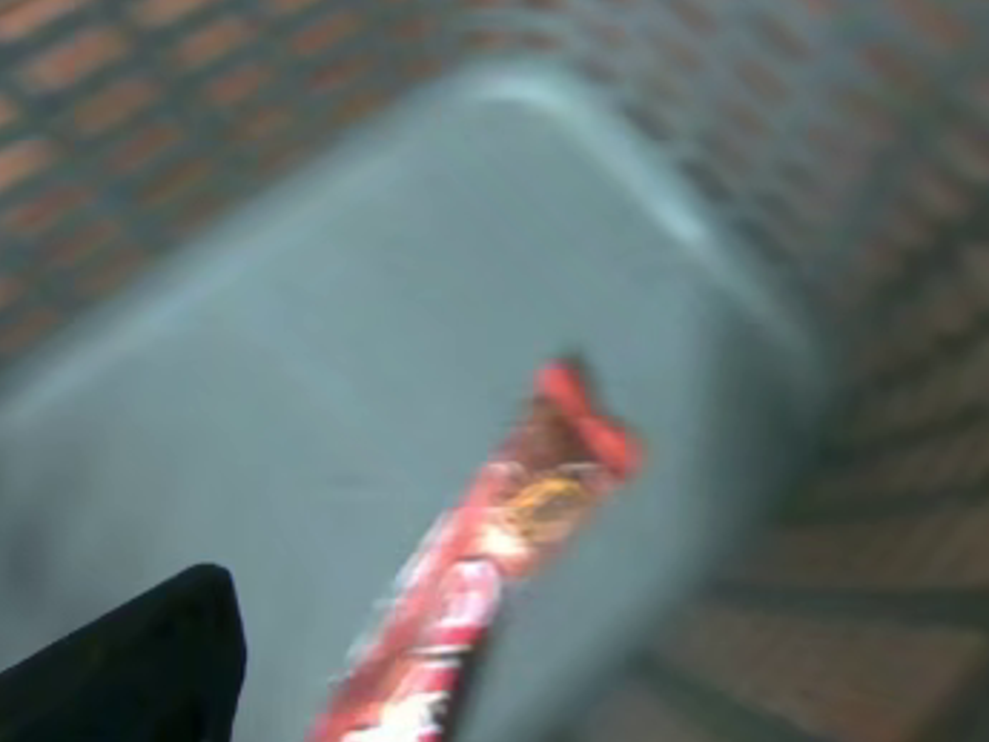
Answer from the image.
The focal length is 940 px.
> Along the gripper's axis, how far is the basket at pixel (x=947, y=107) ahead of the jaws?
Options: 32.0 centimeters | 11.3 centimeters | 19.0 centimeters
19.0 centimeters
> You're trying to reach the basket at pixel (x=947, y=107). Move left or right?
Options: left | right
right
